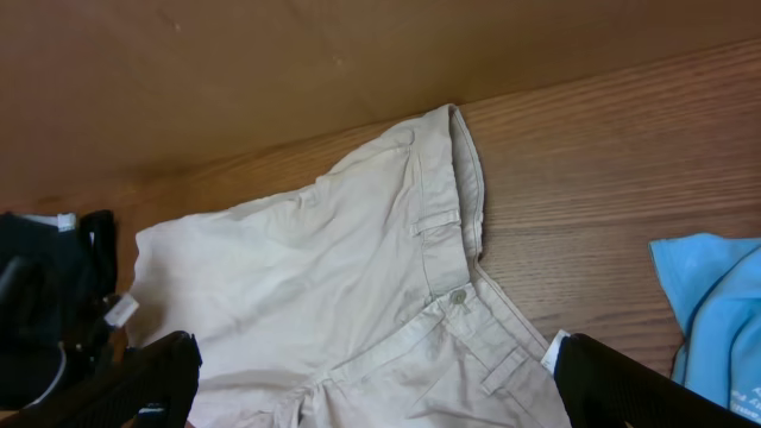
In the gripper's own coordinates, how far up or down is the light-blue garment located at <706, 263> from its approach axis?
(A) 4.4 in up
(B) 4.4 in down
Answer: B
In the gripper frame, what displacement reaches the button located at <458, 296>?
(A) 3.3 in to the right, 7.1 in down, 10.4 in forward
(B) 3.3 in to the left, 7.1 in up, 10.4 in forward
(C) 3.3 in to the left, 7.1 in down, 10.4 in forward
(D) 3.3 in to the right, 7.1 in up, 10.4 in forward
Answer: A
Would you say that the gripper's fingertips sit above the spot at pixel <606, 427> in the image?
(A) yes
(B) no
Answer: A
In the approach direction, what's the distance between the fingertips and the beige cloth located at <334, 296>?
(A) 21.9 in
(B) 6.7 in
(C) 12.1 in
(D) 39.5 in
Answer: C
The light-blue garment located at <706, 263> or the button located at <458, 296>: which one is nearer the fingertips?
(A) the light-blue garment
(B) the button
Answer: B
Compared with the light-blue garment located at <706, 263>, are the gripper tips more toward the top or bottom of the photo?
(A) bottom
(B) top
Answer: A
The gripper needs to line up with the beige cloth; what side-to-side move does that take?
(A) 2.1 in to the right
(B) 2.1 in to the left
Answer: B
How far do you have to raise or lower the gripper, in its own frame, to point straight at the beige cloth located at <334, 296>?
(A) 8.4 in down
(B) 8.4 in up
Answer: A
